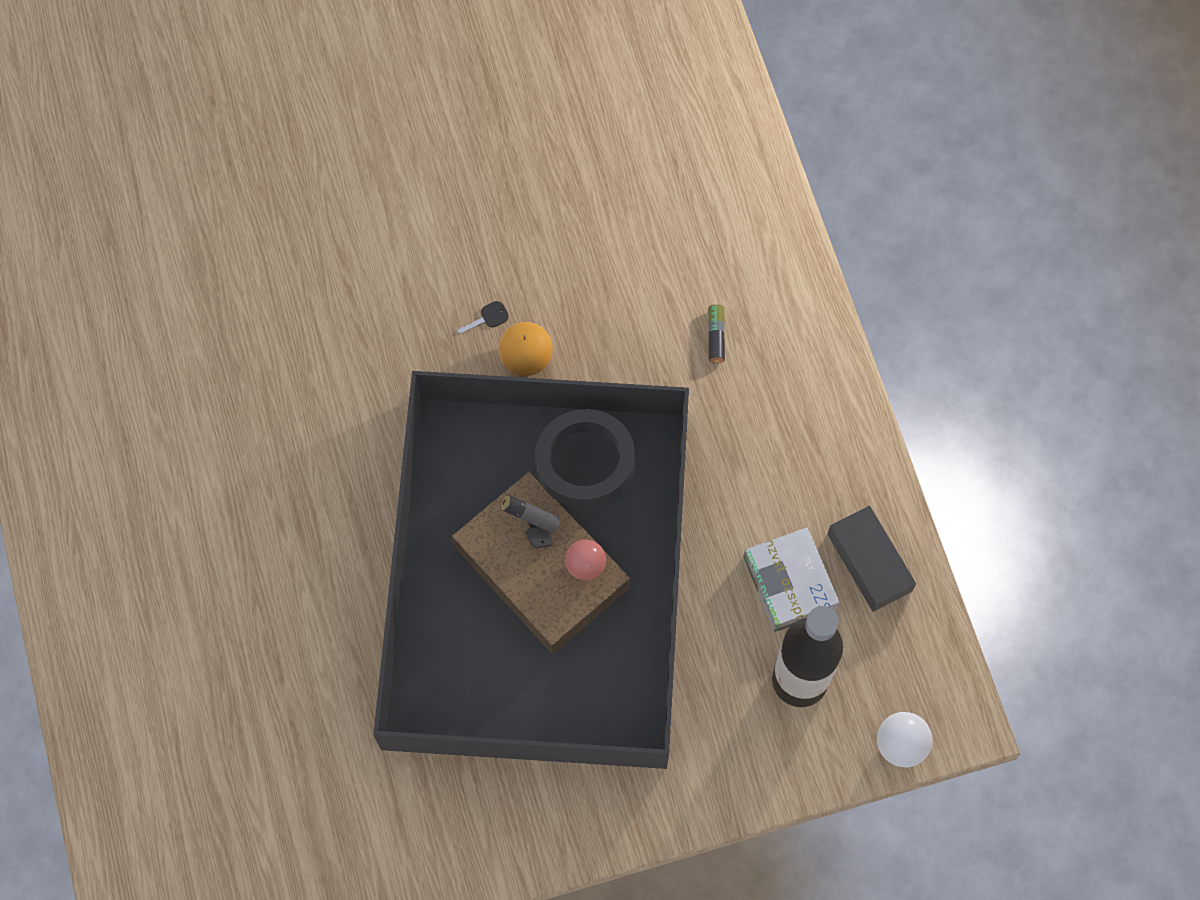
[INFO] range pixel (507, 310) to the box at (538, 570): 0.3 m
[INFO] depth to the box at (538, 570): 2.1 m
[INFO] the battery at (530, 513) camera range: 2.1 m
[INFO] the block at (871, 558) camera range: 2.2 m
[INFO] pixel (420, 418) camera depth: 2.2 m
